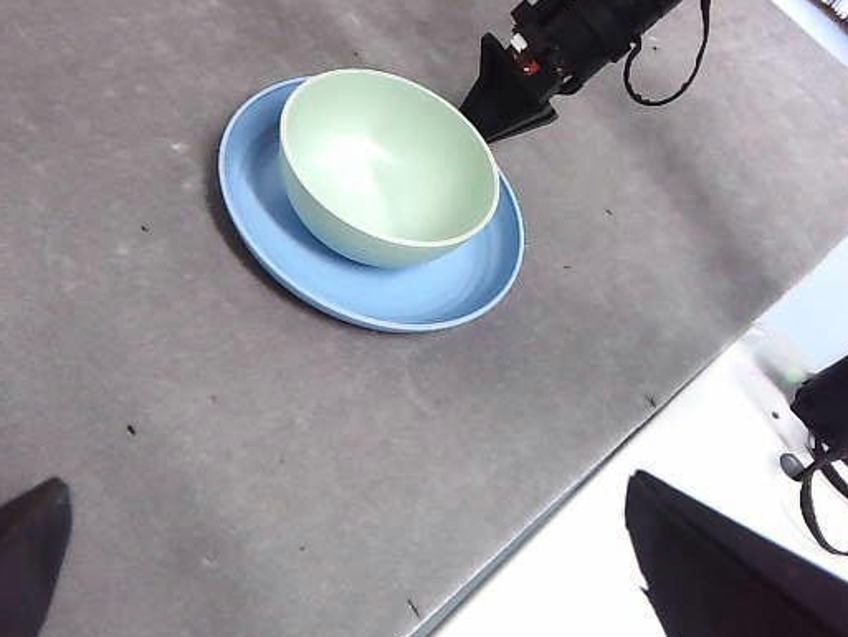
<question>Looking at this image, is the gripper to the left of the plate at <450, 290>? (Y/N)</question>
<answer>Y</answer>
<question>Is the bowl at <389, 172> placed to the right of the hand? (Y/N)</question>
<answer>Y</answer>
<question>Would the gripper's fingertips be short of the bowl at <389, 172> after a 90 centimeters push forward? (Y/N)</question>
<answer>N</answer>
